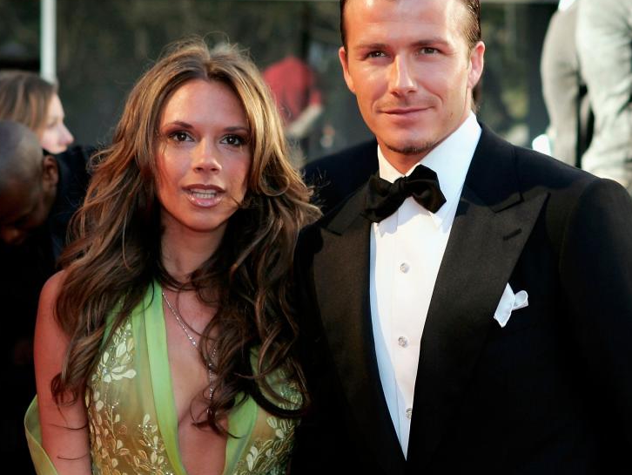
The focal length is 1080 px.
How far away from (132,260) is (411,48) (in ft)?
3.18

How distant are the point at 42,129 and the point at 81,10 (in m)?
4.88

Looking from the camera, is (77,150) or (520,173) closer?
(520,173)

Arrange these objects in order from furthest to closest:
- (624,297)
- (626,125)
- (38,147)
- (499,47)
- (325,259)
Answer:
(499,47), (626,125), (38,147), (325,259), (624,297)

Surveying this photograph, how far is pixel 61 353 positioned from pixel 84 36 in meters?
6.46

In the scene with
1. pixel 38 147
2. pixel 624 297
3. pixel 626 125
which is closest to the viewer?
pixel 624 297

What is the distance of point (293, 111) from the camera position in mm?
8752

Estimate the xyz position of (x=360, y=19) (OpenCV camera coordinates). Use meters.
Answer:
(0.09, -0.46, 2.26)

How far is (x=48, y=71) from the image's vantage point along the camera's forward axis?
867 centimetres

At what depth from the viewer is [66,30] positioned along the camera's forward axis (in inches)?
341

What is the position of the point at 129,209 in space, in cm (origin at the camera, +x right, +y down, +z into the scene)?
(-48, -7, 278)

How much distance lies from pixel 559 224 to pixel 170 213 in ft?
3.55

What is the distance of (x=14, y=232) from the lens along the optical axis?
307 cm

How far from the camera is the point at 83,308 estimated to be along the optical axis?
2664mm

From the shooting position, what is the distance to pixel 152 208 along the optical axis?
281cm

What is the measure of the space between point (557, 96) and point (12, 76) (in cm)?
229

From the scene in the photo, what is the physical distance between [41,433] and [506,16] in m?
6.92

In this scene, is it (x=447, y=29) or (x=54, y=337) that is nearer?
(x=447, y=29)

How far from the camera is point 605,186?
2090 mm

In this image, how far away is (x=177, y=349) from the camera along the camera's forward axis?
2.72 metres

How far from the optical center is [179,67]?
8.98 feet

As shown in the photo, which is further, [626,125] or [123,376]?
[626,125]

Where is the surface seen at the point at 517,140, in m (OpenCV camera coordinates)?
(1.70, -0.82, 9.05)
